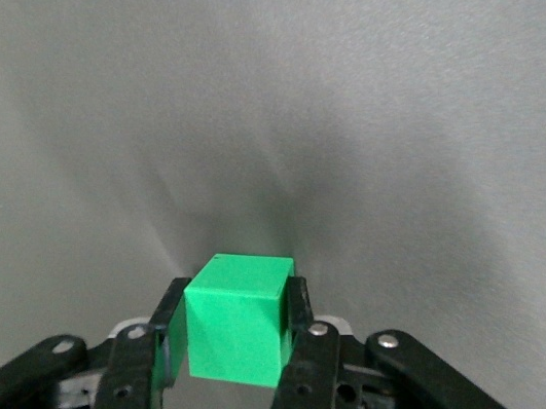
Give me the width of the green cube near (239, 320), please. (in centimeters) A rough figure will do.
3 cm
